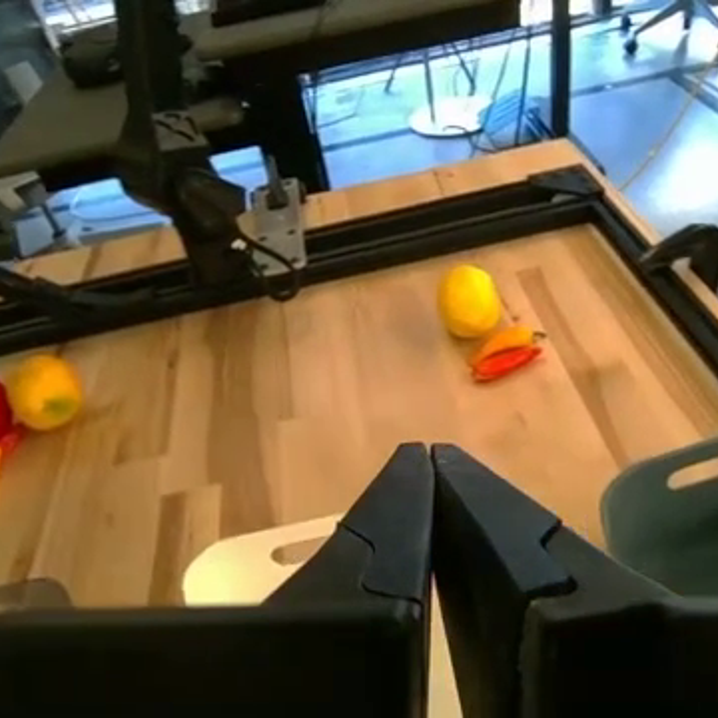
1. Which way must the lemon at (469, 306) move to be centred horizontally in the photo, right or left?
left
2. Is a finger opening of 1 in wide enough for the lemon?
no
